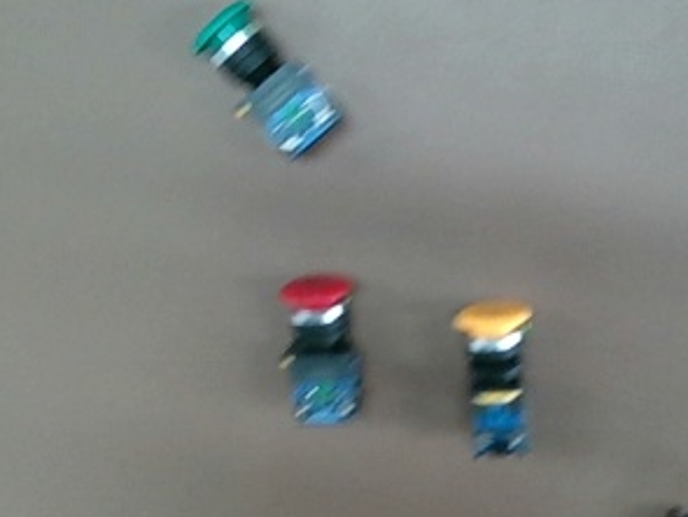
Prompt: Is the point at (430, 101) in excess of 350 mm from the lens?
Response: yes

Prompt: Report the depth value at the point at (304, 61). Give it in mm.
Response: 478

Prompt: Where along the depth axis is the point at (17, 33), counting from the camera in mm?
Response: 496

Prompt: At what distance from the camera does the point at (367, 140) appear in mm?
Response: 482

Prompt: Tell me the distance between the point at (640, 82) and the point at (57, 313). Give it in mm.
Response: 343

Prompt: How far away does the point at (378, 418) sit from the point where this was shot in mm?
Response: 513

